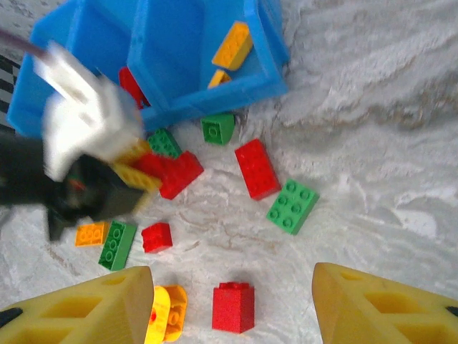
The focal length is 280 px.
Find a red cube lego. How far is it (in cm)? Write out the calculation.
Location: (234, 297)
Endpoints: (213, 307), (254, 307)
Apparent span = 254 − 213 = 41 px
Real span ≈ 4.2 cm
Depth = focal length × real span ÷ apparent span = 280 × 4.2 ÷ 41 = 28.7 cm
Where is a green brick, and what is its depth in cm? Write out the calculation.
Location: (290, 211)
Endpoints: (280, 226), (304, 186)
Apparent span = √((304 − 280)² + (226 − 186)²) = 47 px
Real span ≈ 4.6 cm
Depth = focal length × real span ÷ apparent span = 280 × 4.6 ÷ 47 = 27.4 cm
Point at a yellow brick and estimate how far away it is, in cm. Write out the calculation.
Location: (236, 46)
Endpoints: (224, 40), (247, 54)
Apparent span = √((247 − 224)² + (54 − 40)²) = 27 px
Real span ≈ 3.8 cm
Depth = focal length × real span ÷ apparent span = 280 × 3.8 ÷ 27 = 39.4 cm
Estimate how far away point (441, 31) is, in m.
0.269
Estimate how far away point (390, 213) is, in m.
0.250
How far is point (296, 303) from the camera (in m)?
0.269
